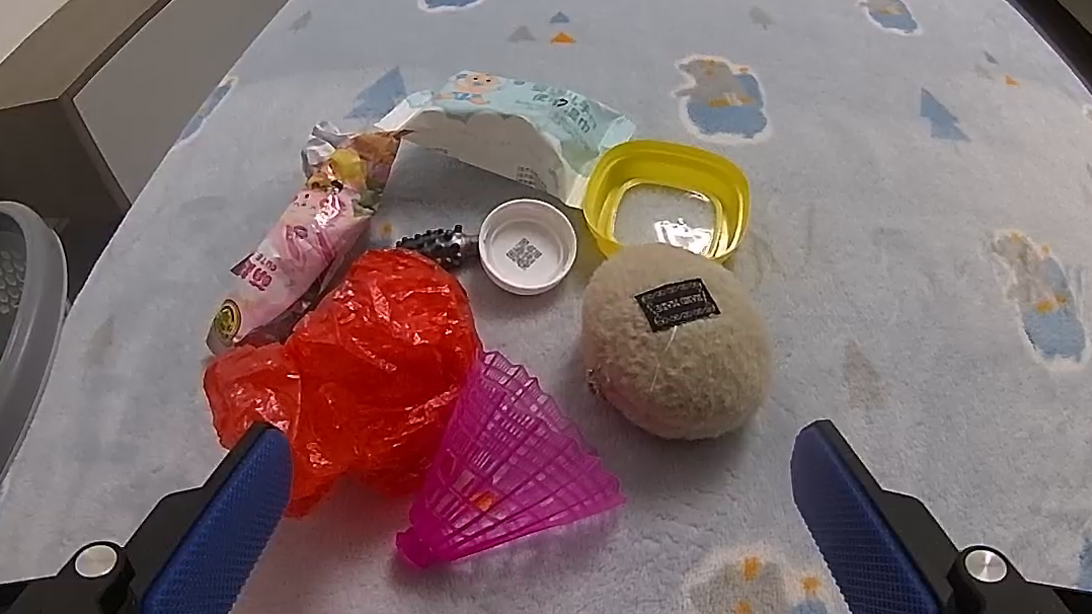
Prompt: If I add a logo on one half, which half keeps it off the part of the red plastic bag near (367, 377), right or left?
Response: Right.

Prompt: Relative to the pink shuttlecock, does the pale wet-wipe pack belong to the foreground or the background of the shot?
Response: The background.

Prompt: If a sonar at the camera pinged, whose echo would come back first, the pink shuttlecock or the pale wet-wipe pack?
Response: The pink shuttlecock.

